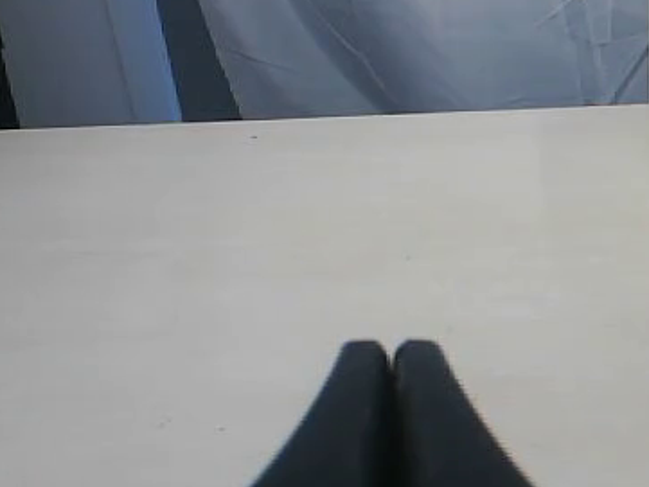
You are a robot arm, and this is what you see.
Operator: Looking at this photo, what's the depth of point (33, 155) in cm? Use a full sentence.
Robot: The camera is separated from point (33, 155) by 70.9 cm.
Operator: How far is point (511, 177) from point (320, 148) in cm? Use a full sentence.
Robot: The actual distance between point (511, 177) and point (320, 148) is close to 15.0 cm.
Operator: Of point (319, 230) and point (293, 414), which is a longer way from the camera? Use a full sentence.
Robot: Out of point (319, 230) and point (293, 414), the one further from the camera is point (319, 230).
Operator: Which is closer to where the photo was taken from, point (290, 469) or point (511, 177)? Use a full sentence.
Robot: Of the two, point (290, 469) and point (511, 177), the one nearest the camera is point (290, 469).
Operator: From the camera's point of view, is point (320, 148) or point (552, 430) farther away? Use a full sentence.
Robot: Of point (552, 430) and point (320, 148), the one with the larger depth is point (320, 148).
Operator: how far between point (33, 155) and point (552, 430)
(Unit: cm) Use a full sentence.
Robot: The segment joining point (33, 155) and point (552, 430) has a length of 48.2 cm.
